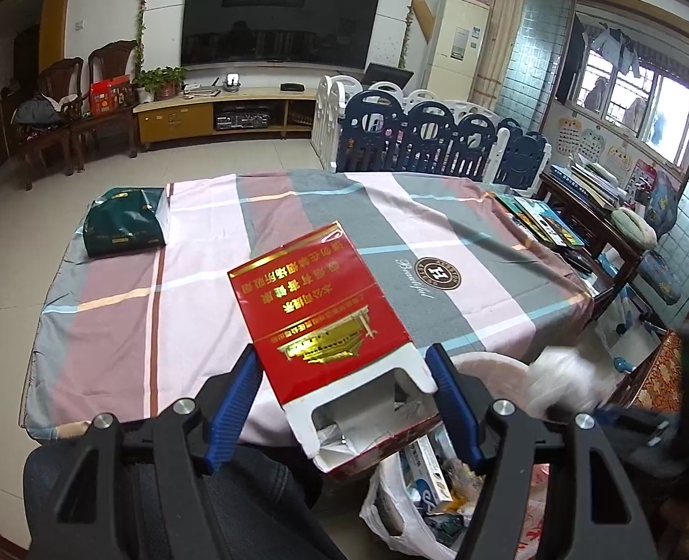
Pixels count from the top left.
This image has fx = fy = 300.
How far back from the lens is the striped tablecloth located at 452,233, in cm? 59.3 cm.
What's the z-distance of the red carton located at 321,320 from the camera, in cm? 11.0 cm.
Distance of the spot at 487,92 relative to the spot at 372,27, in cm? 129.6 cm.
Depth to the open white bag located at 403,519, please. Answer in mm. 203 mm.
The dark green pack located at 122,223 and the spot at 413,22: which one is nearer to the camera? The dark green pack located at 122,223.
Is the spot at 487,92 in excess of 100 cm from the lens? Yep.
